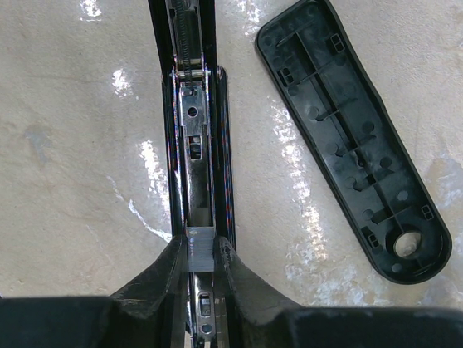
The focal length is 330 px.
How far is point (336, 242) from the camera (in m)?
0.182
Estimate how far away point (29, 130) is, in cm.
17.5
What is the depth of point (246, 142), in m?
0.170
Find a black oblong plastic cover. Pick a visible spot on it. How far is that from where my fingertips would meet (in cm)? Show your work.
Where the fingertips would meet: pixel (200, 243), depth ≈ 14.9 cm
Black oblong plastic cover: pixel (333, 100), depth ≈ 16.0 cm
Forward = object depth - fingertip depth = 16.0 - 14.9 = 1.1 cm
Right of the fingertips ≈ 6.5 cm
Down from the fingertips ≈ -6.9 cm
Straight-line distance = √(forward² + right² + down²) = √(1.1² + 6.5² + (-6.9)²) = 9.5 cm
